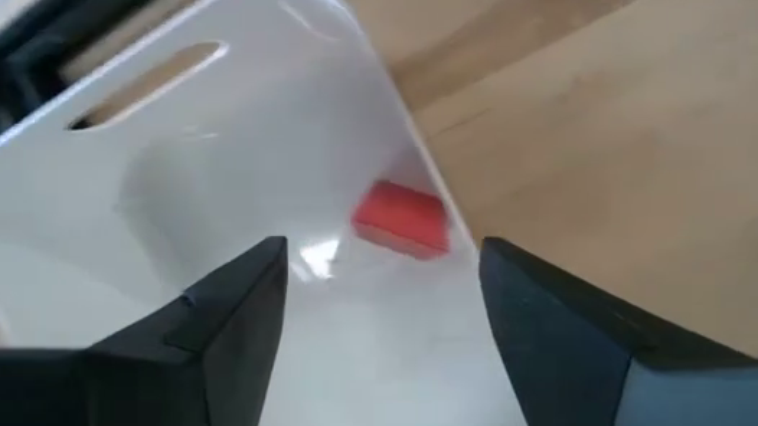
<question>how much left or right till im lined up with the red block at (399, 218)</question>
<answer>0.8 centimeters right.</answer>
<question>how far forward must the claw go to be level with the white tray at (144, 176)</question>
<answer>10.6 centimeters.</answer>
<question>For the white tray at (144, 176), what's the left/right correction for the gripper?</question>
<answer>10.5 centimeters left.</answer>
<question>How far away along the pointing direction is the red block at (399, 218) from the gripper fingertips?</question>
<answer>6.3 centimeters.</answer>
